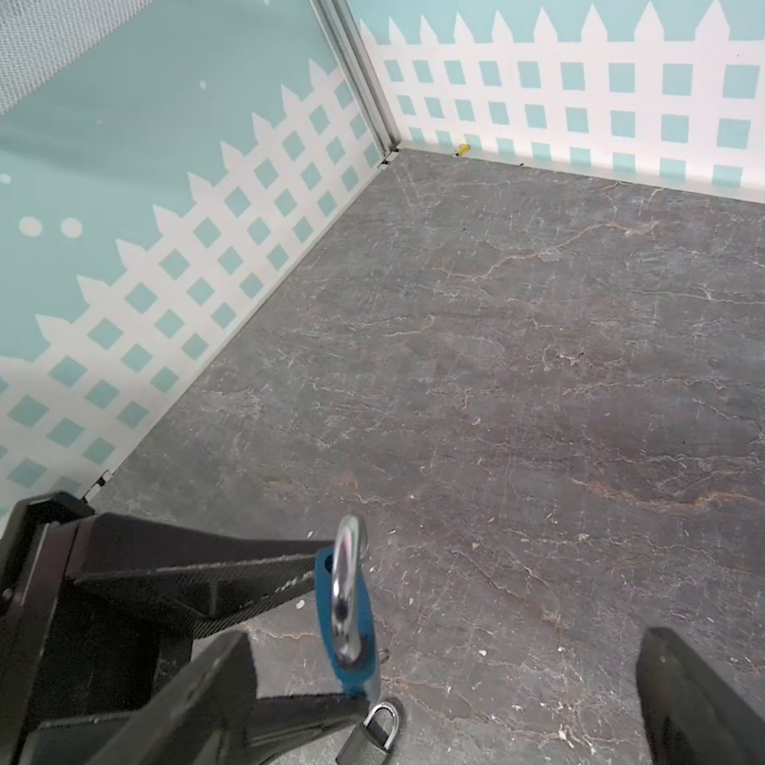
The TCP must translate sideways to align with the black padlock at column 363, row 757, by 57mm to the left.
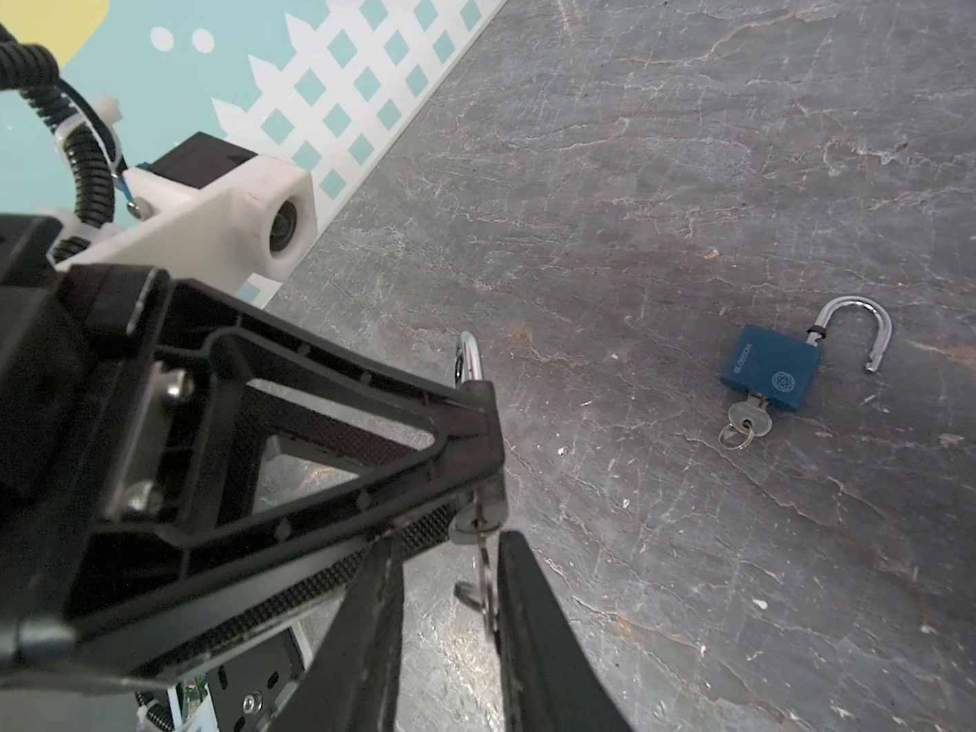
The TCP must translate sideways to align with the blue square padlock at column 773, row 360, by 179mm to the right.
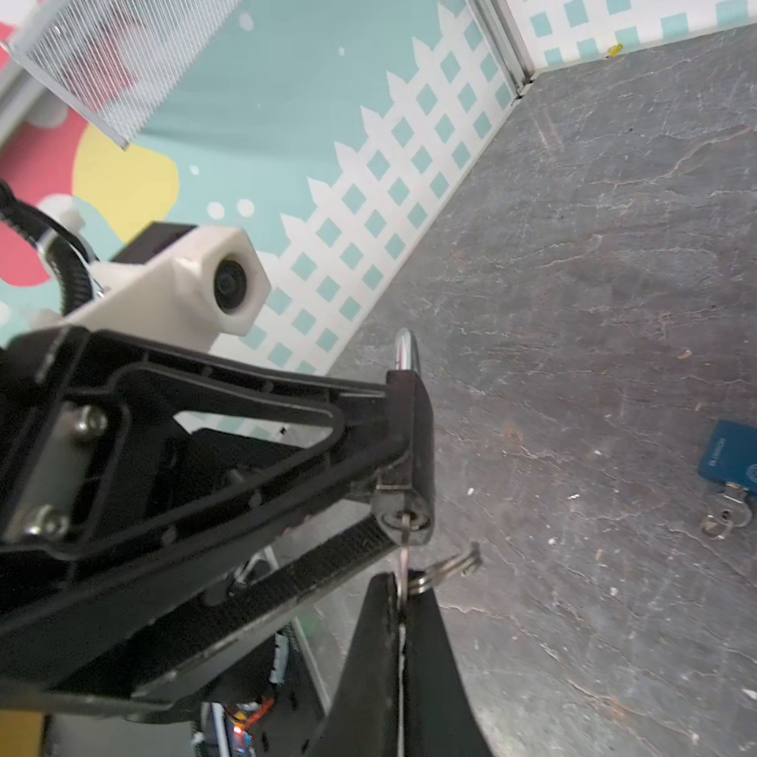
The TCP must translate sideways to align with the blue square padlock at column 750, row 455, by 203mm to the right.
